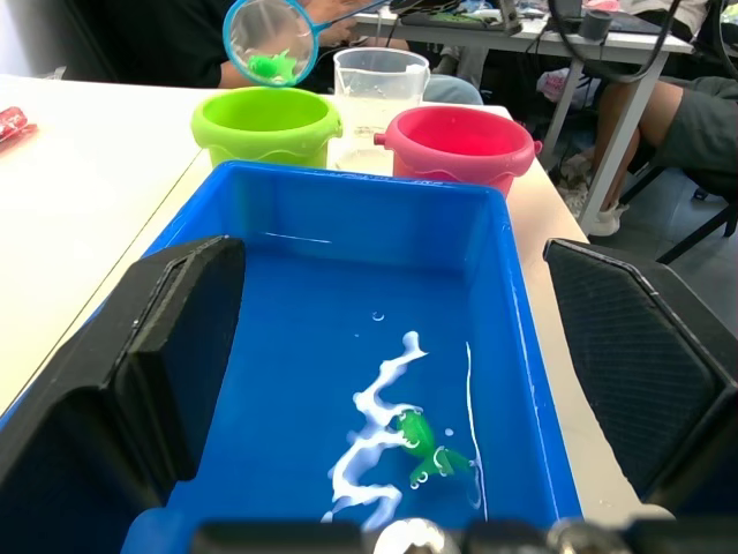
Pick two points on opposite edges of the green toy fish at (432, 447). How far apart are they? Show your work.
Actual span ≈ 3.5 cm
Edges: (420, 410), (442, 476)
Span in pixels = √((442 - 420)² + (476 - 410)²) = 70 px
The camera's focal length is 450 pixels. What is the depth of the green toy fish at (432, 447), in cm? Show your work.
Distance from the camera = focal length × actual span / span in pixels = 450 × 3.5 / 70 = 22.5 cm
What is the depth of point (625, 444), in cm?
7.2
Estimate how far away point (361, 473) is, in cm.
20.8
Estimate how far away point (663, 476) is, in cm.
6.4
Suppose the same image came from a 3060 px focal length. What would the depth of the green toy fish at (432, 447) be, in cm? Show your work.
Distance from the camera = focal length × actual span / span in pixels = 3060 × 3.5 / 70 = 153.0 cm
